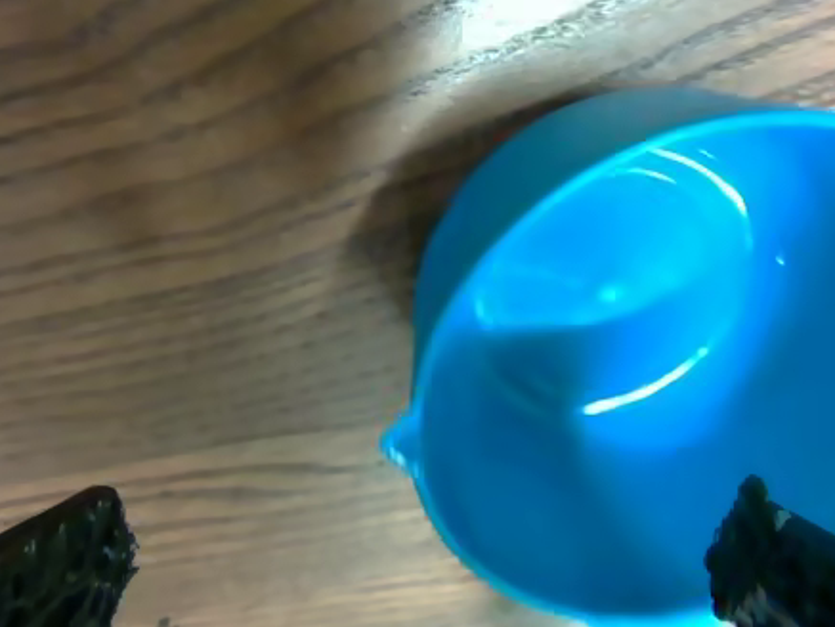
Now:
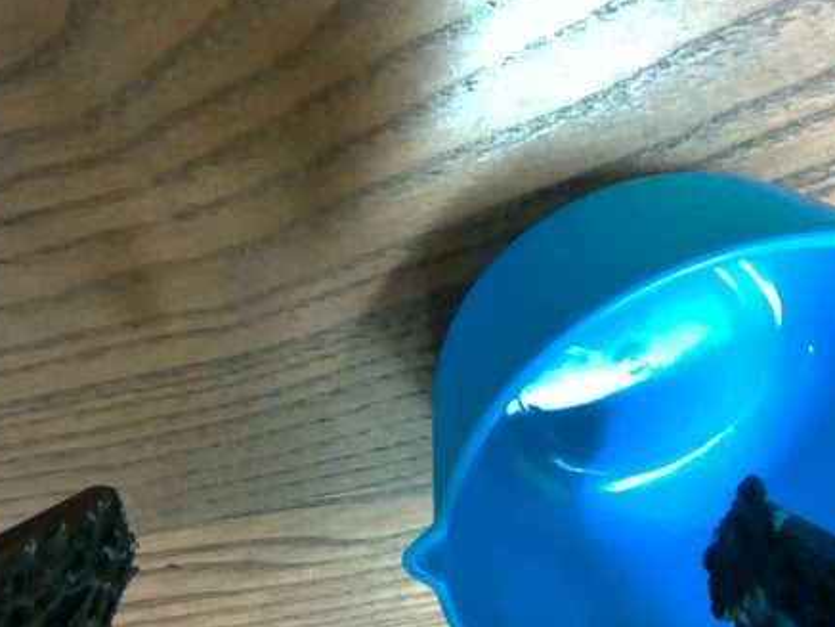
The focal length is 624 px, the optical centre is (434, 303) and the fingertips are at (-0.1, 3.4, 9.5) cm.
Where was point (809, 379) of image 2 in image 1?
[775, 288]
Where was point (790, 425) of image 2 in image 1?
[759, 341]
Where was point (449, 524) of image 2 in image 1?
[424, 411]
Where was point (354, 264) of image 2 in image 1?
[337, 186]
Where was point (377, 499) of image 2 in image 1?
[363, 426]
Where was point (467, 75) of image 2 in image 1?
out of view
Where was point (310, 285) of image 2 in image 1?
[295, 208]
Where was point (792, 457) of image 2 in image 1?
[760, 372]
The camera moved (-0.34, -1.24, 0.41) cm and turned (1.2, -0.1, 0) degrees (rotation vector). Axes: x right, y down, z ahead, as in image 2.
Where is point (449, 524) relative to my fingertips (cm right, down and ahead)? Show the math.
Same point in image 1: (424, 411)
Lens distortion: small
Without the rotation = (424, 411) rotated by (-1.2, 0.1, 0) degrees = (425, 425)
Disparity in y = 425 - 524 = -99 px
Pixels from centre = 425 - 303 = 122 px
Depth = (focal length · move down - pixels from centre · move ahead) / disparity = (624 · (-1.24) - 122 · 0.41) / (-99) = (-773.76 - 50.02) / (-99) = -823.78 / (-99) = 8.3 cm
Right of the camera = (x - centre x) · depth / focal length = (449 - 434) · 8.3 / 624 = 0.2 cm
Down from the camera = (y - centre y) · depth / focal length = (524 - 303) · 8.3 / 624 = 2.9 cm
From the fingertips = (right, down, depth) - fingertips = (0.2, 2.9, 8.3) - (-0.1, 3.4, 9.5) = (0.3, -0.5, -1.2) cm
Between the fingers? yes
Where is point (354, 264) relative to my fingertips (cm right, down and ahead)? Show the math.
Same point in image 1: (337, 186)
Lens distortion: small
Without the rotation = (337, 186) rotated by (-1.2, 0.1, 0) degrees = (338, 200)
Disparity in y = 200 - 264 = -64 px
Pixels from centre = 200 - 303 = -103 px
Depth = (focal length · move down - pixels from centre · move ahead) / disparity = (624 · (-1.24) - (-103) · 0.41) / (-64) = (-773.76 - (-42.23)) / (-64) = -731.53 / (-64) = 11.4 cm
Right of the camera = (x - centre x) · depth / focal length = (354 - 434) · 11.4 / 624 = -1.5 cm
Down from the camera = (y - centre y) · depth / focal length = (264 - 303) · 11.4 / 624 = -0.7 cm
From the fingertips = (right, down, depth) - fingertips = (-1.5, -0.7, 11.4) - (-0.1, 3.4, 9.5) = (-1.4, -4.1, 1.9) cm
Between the fingers? no
